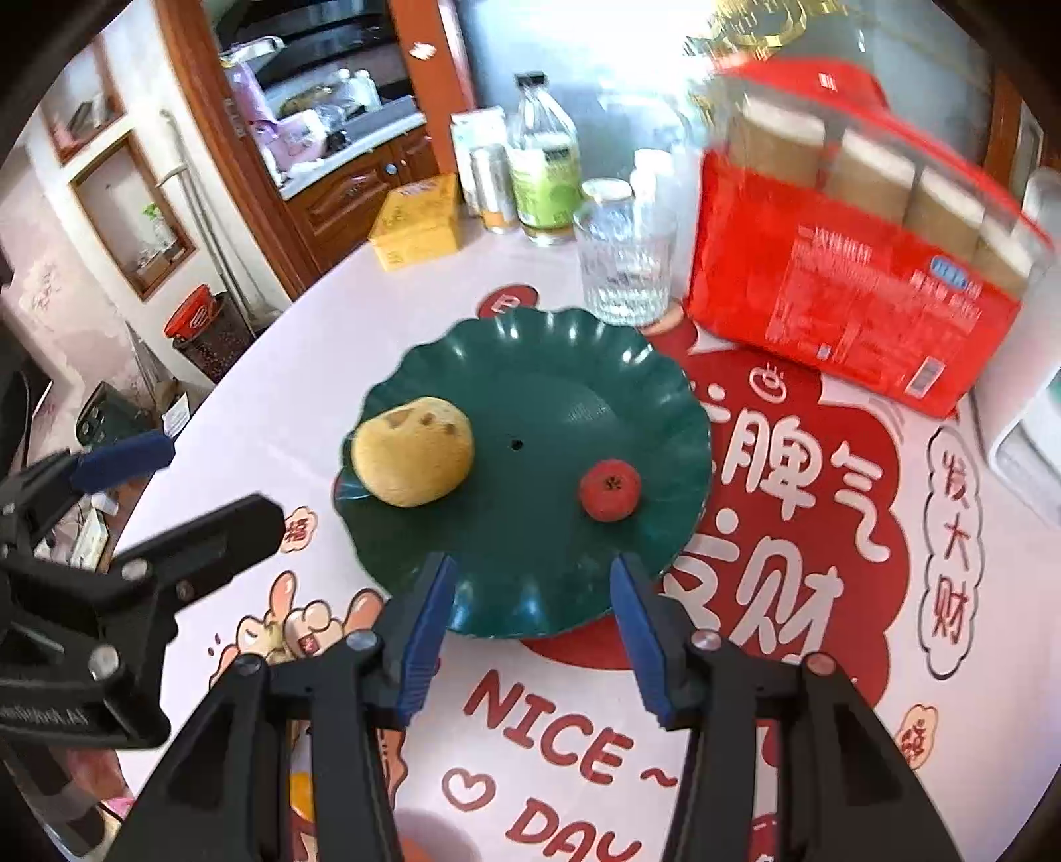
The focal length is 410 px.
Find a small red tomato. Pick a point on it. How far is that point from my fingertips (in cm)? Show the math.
Where the fingertips would meet: at (535, 568), depth ≈ 12.9 cm
Small red tomato: at (609, 492), depth ≈ 21.6 cm
Ahead = object depth - fingertip depth = 21.6 - 12.9 = 8.7 cm
Right of the fingertips ≈ 4.1 cm
Down from the fingertips ≈ -1.7 cm
Total distance = √(ahead² + right² + down²) = √(8.7² + 4.1² + (-1.7)²) = 9.8 cm
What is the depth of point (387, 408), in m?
0.29
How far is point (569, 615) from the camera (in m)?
0.19
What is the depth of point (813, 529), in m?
0.21
